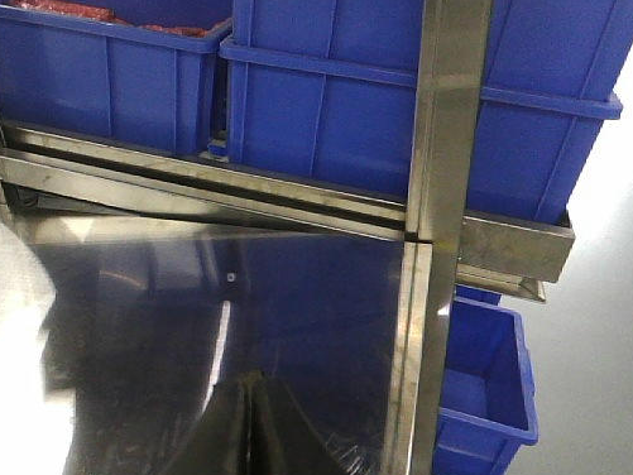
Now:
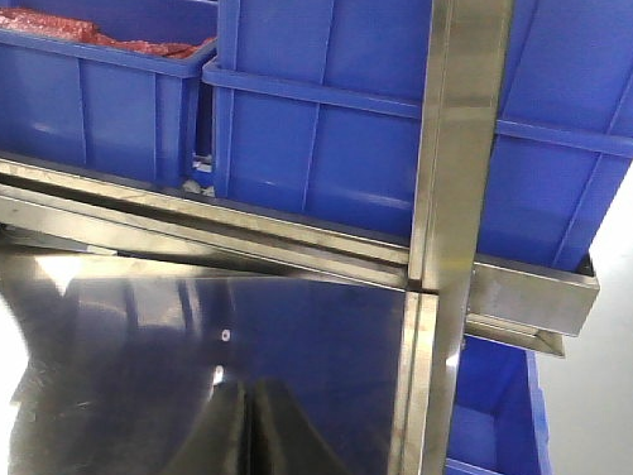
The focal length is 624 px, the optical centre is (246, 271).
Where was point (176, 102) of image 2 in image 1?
[194, 77]
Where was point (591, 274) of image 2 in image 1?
[568, 226]
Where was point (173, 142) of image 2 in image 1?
[191, 114]
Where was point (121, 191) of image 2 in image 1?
[144, 159]
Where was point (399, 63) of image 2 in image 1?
[397, 38]
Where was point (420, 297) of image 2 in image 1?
[416, 246]
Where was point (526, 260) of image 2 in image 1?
[510, 216]
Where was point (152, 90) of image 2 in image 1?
[173, 66]
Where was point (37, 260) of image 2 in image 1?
[65, 222]
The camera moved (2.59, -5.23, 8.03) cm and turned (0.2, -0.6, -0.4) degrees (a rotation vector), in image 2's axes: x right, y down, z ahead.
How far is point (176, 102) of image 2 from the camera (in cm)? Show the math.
Same point in image 1: (194, 77)
Lens distortion: small
Corrected for the turn = (194, 77) rotated by (-0.2, 0.6, 0.4) degrees = (202, 79)
Disparity in x = 202 - 176 = 26 px
Pixels from centre = 202 - 246 = -44 px
Depth = (focal length * move right - pixels from centre * move ahead) / disparity = (624 * 2.59 - (-44) * 8.03) / 26 = (1616.16 - (-353.32)) / 26 = 1969.48 / 26 = 75.7 cm
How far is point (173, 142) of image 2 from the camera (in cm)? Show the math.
Same point in image 1: (191, 114)
Lens distortion: small
Corrected for the turn = (191, 114) rotated by (-0.2, 0.6, 0.4) degrees = (199, 116)
Disparity in x = 199 - 173 = 26 px
Pixels from centre = 199 - 246 = -47 px
Depth = (focal length * move right - pixels from centre * move ahead) / disparity = (624 * 2.59 - (-47) * 8.03) / 26 = (1616.16 - (-377.41)) / 26 = 1993.57 / 26 = 76.7 cm
